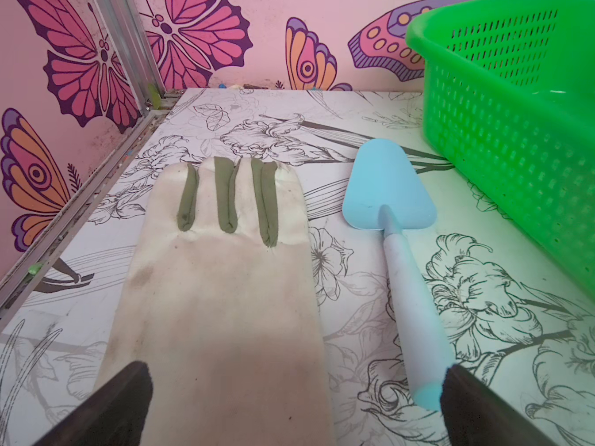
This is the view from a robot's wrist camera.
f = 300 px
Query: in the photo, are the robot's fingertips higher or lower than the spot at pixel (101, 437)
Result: higher
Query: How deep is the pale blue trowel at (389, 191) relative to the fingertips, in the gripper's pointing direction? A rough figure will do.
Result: 167 mm
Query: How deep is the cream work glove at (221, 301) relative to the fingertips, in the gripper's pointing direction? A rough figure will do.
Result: 87 mm
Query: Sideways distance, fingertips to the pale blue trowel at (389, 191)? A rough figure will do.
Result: right 78 mm
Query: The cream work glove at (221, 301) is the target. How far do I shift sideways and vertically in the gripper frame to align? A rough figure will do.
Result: left 49 mm, down 49 mm
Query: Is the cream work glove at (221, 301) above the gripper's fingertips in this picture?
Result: yes
